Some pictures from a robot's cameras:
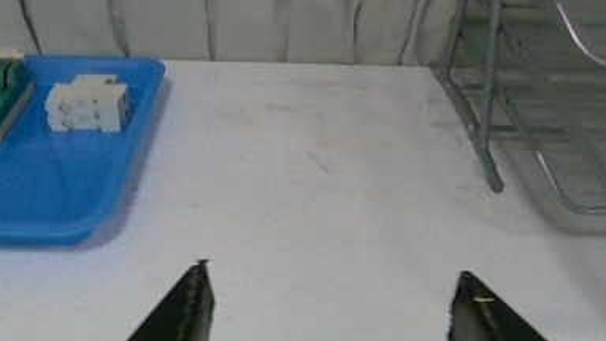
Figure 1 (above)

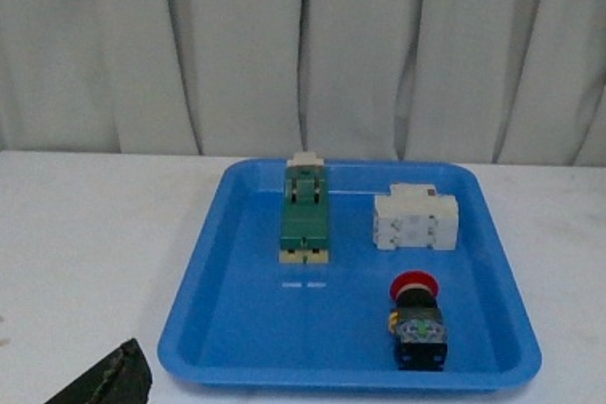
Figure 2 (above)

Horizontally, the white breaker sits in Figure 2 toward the right.
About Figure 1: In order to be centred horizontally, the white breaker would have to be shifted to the right.
